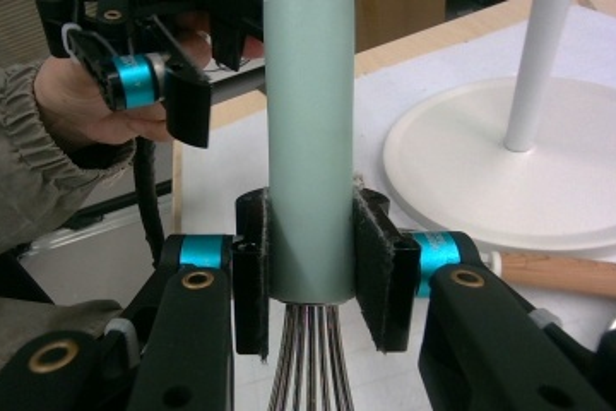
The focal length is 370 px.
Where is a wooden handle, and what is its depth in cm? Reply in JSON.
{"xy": [538, 269], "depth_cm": 21.0}
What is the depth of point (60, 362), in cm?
5.2
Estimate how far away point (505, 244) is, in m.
0.241
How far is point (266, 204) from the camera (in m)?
0.094
